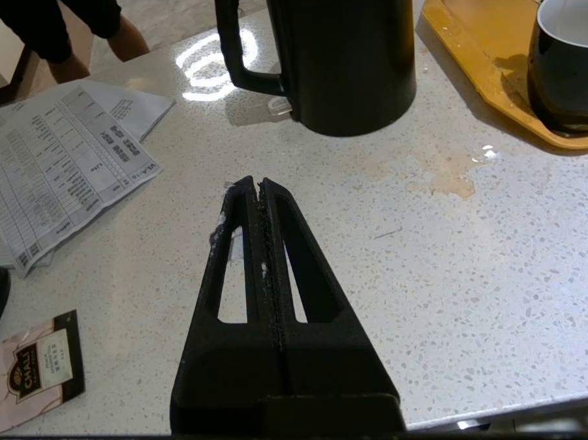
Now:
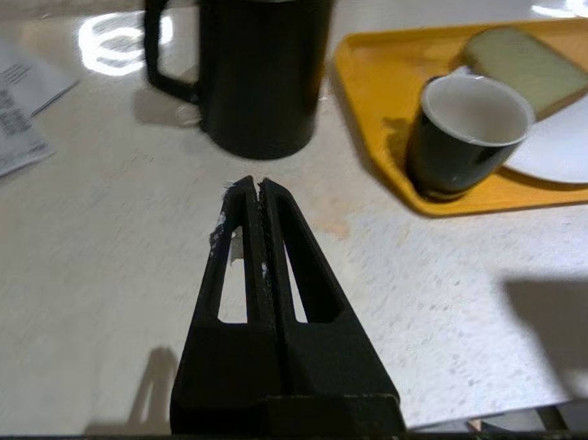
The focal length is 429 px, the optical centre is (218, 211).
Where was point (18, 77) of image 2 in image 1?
[124, 111]
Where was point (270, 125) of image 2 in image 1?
[363, 95]
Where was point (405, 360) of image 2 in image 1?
[573, 317]
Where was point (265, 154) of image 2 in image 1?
[363, 129]
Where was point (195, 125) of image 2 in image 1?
[288, 115]
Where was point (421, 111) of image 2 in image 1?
[538, 36]
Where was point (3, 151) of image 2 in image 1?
[121, 176]
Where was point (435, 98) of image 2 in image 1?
[553, 14]
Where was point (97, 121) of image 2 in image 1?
[196, 133]
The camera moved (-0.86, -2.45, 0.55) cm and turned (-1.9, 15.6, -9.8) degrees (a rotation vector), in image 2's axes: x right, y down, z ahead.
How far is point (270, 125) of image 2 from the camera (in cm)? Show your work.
Match in image 1: (363, 95)
Lens distortion: small
With the camera's turn undone = (363, 95) rotated by (1.9, -15.6, 9.8) degrees = (260, 102)
Shift in y = 102 - 125 = -23 px
Pixels from centre = 102 - 211 = -109 px
Depth = (focal length · move down - pixels from centre · move ahead) / shift = (429 · (-2.45) - (-109) · 0.55) / (-23) = (-1051.05 - (-59.95)) / (-23) = -991.1 / (-23) = 43.1 cm
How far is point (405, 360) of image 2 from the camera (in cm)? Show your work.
Match in image 1: (573, 317)
Lens distortion: small
With the camera's turn undone = (573, 317) rotated by (1.9, -15.6, 9.8) degrees = (390, 328)
Shift in y = 328 - 360 = -32 px
Pixels from centre = 328 - 211 = 117 px
Depth = (focal length · move down - pixels from centre · move ahead) / shift = (429 · (-2.45) - 117 · 0.55) / (-32) = (-1051.05 - 64.35) / (-32) = -1115.4 / (-32) = 34.9 cm
